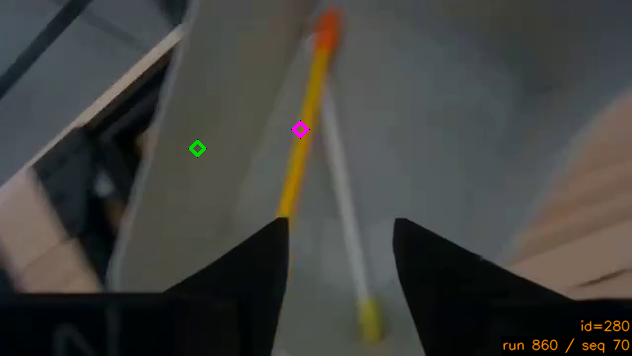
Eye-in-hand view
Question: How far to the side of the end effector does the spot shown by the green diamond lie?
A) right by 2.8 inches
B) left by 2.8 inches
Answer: B

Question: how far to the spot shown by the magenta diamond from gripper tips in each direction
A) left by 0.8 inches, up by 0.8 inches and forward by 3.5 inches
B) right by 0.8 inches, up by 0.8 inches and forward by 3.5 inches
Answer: A

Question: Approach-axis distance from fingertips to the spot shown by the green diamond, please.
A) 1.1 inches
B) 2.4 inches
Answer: B

